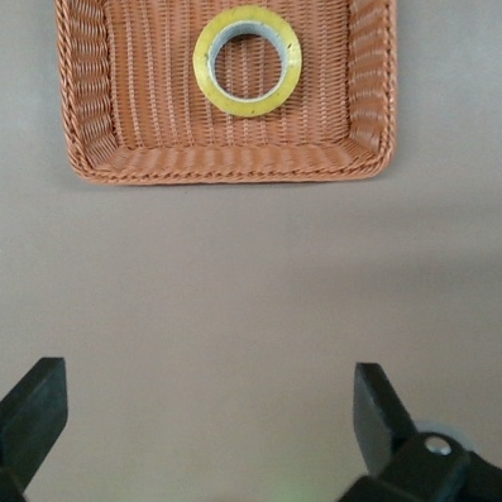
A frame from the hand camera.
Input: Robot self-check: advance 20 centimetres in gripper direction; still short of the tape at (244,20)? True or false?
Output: True.
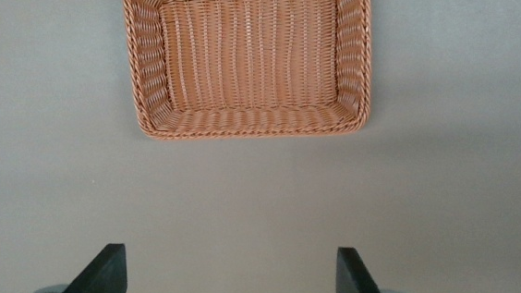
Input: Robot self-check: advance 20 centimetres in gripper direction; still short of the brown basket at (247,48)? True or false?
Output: True.
